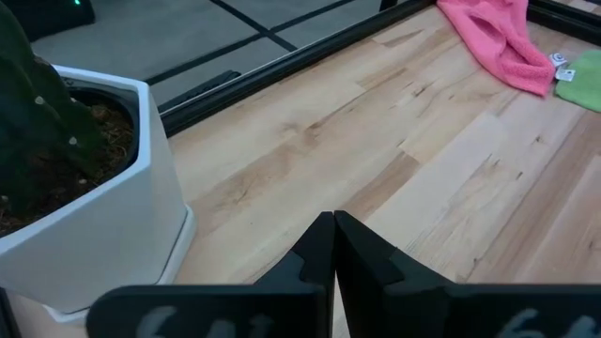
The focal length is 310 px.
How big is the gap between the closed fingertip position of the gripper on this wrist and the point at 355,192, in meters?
0.21

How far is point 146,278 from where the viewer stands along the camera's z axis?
0.738 feet

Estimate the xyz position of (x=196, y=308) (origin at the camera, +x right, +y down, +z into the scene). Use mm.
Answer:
(-12, 16, 35)

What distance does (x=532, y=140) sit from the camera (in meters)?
0.38

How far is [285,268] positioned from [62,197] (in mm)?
164

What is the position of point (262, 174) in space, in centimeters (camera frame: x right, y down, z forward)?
(-4.4, 0.2, 32.9)

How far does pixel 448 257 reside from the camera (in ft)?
0.91

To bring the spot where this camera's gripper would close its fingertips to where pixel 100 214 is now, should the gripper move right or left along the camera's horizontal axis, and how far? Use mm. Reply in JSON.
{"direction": "left", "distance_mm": 115}

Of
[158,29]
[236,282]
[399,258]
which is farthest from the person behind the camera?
[158,29]

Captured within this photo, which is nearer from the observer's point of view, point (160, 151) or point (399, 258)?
point (399, 258)

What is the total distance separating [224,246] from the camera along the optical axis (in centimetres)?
27.6

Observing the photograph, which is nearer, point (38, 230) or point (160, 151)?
point (38, 230)

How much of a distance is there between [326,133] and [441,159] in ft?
0.45

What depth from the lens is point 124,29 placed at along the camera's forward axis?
2.13m

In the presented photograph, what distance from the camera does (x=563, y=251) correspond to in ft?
0.94

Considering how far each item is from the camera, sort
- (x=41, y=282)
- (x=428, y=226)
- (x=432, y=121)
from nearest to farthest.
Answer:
(x=41, y=282) < (x=428, y=226) < (x=432, y=121)

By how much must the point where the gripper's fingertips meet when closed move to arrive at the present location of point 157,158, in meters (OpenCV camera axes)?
(-0.097, -0.027, 0.072)

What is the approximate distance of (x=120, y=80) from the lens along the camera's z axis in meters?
0.21

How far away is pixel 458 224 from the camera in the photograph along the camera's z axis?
299 millimetres

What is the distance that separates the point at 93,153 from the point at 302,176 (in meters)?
0.20

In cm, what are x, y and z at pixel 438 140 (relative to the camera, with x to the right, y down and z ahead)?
(16.5, -3.9, 37.2)

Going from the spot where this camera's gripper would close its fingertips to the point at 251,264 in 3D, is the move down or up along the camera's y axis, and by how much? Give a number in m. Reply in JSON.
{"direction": "down", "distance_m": 0.062}

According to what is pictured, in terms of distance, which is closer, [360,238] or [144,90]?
[360,238]

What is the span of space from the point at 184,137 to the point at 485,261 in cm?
33.9

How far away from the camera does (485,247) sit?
0.936 ft

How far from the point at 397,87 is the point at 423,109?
0.05 m
